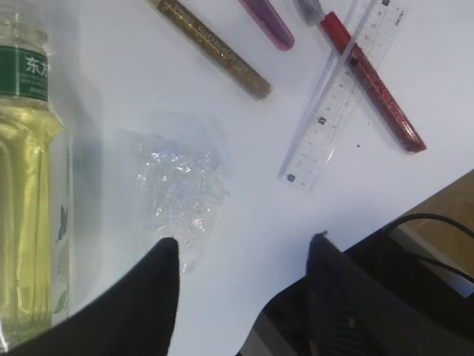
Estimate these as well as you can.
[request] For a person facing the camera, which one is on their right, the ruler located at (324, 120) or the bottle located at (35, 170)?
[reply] the bottle
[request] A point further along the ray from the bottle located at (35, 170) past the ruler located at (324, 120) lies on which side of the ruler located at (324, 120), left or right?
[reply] right
